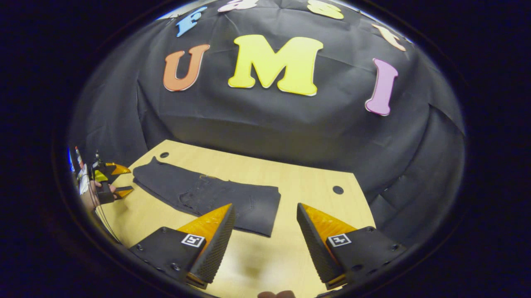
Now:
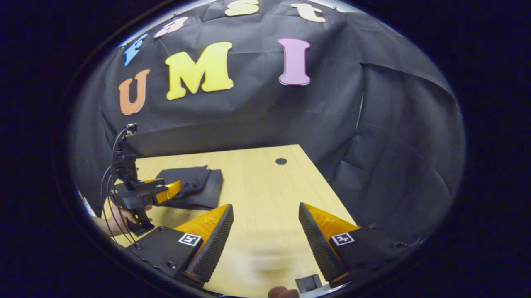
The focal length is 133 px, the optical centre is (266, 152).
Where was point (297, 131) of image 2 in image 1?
[357, 160]
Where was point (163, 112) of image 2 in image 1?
[219, 99]
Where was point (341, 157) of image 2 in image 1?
[380, 191]
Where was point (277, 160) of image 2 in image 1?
[334, 188]
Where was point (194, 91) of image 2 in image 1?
[266, 85]
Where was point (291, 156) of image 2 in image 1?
[346, 185]
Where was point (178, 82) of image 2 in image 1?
[247, 69]
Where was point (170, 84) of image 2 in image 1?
[236, 68]
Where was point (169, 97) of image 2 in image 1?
[231, 83]
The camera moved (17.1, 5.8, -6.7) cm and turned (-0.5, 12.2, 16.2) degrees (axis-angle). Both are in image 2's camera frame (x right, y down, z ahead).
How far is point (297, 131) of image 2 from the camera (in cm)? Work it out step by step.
Same point in image 1: (357, 160)
Lens distortion: too large to triangulate
Estimated depth ≈ 75.0 cm
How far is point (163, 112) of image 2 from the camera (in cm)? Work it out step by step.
Same point in image 1: (219, 99)
Lens distortion: too large to triangulate
Estimated depth ≈ 51.6 cm
